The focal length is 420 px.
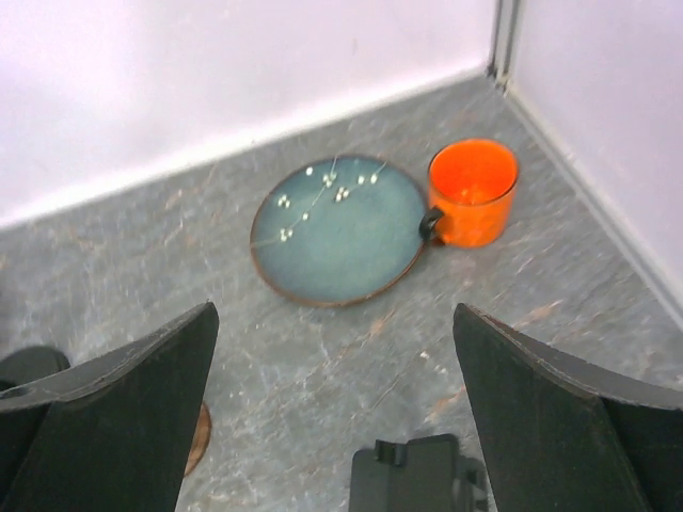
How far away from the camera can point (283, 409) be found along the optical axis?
414 mm

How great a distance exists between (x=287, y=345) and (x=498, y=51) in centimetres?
52.2

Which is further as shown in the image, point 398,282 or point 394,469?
point 398,282

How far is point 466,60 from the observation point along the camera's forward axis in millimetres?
631

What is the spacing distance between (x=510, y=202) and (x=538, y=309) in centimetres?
11.2

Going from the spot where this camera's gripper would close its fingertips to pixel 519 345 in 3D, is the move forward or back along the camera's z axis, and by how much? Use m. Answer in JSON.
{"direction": "back", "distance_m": 0.048}

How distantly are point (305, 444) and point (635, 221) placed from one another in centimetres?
41.9

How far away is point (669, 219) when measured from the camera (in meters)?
0.415

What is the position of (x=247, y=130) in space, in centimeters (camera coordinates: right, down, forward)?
(-14.1, -19.3, 63.7)

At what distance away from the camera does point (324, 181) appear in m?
0.541

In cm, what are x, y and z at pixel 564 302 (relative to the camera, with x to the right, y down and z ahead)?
(22.5, 4.6, 41.6)

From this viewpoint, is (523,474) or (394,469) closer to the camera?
(523,474)

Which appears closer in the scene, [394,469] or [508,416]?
[508,416]

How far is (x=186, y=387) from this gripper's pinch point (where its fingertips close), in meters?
0.054

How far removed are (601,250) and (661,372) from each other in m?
0.131

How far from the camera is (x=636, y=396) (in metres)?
0.068

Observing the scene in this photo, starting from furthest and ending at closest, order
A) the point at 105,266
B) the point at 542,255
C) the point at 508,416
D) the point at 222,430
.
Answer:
the point at 105,266, the point at 542,255, the point at 222,430, the point at 508,416

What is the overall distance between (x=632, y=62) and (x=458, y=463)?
41.3cm

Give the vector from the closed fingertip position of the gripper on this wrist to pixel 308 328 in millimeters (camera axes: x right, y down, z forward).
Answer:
(-31, 56, 306)

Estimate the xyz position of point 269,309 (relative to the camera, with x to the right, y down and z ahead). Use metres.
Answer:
(-0.080, 0.060, 0.476)

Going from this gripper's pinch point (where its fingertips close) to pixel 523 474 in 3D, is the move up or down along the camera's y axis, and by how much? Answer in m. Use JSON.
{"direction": "down", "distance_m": 0.029}

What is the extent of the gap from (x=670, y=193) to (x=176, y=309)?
54.4cm

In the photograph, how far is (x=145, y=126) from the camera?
594 millimetres

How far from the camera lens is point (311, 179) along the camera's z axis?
544mm

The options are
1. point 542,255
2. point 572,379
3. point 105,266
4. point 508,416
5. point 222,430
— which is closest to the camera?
point 572,379

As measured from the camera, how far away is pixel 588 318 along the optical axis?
1.320 ft

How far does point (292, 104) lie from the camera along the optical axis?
2.041ft
